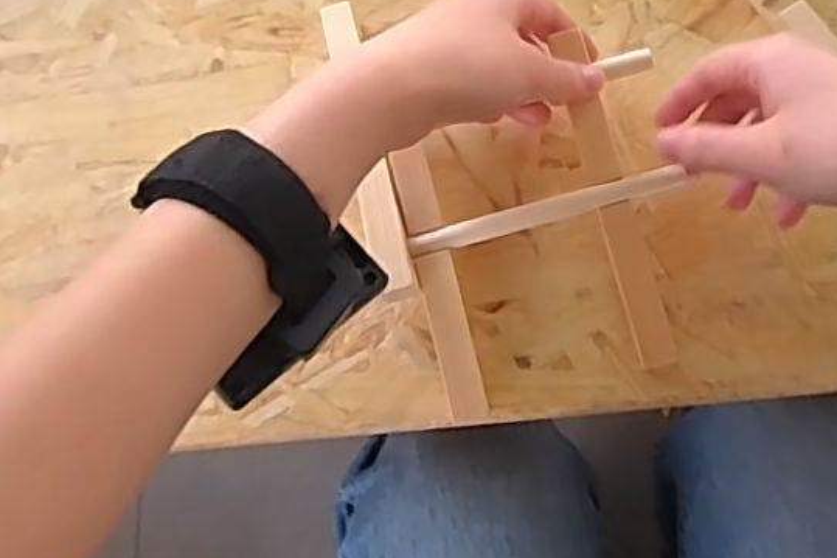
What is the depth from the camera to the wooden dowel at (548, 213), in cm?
38.2
